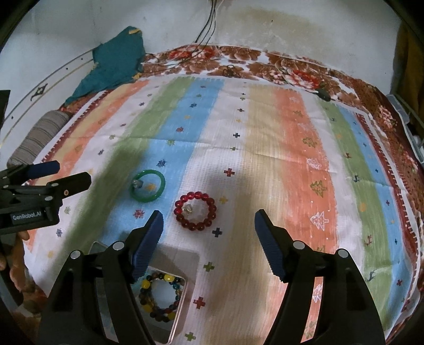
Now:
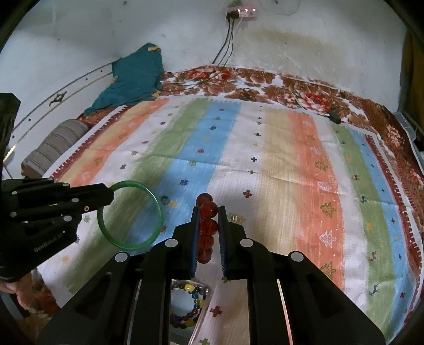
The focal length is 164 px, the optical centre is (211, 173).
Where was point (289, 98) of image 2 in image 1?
[276, 75]
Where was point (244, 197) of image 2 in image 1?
[225, 176]
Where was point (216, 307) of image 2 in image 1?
[199, 298]
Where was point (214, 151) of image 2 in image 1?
[195, 129]
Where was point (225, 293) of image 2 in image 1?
[208, 283]
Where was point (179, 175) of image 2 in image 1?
[157, 156]
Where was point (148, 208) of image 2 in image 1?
[126, 193]
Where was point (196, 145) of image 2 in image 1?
[176, 123]
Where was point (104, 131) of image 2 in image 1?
[84, 118]
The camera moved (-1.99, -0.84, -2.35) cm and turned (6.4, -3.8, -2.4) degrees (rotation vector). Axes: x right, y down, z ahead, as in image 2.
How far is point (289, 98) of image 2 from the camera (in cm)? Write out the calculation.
Match in image 1: (276, 75)
Lens distortion: too large to triangulate
Depth by eye ~ 64.3 cm
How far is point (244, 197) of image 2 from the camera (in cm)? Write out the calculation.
Match in image 1: (225, 176)
Lens distortion: small
Without the rotation = (225, 176) rotated by (-6.4, 3.8, 2.4) degrees = (236, 195)
Shift in x = 236 - 244 = -8 px, too small to triangulate
Depth by eye ~ 32.3 cm
